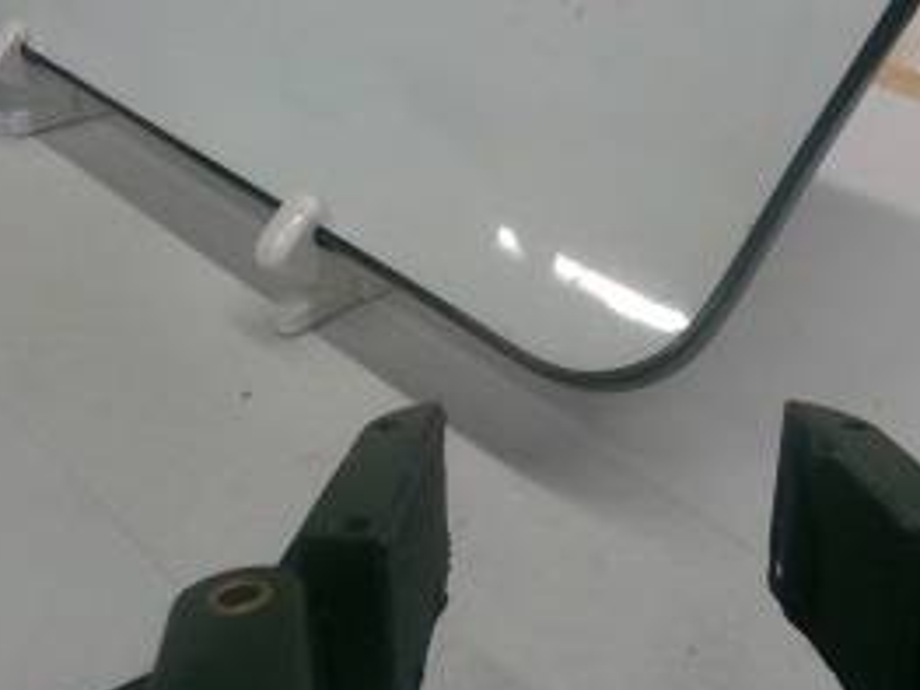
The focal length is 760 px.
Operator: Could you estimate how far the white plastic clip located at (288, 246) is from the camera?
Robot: 8.0 inches
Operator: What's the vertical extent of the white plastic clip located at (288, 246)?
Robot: 1.4 inches
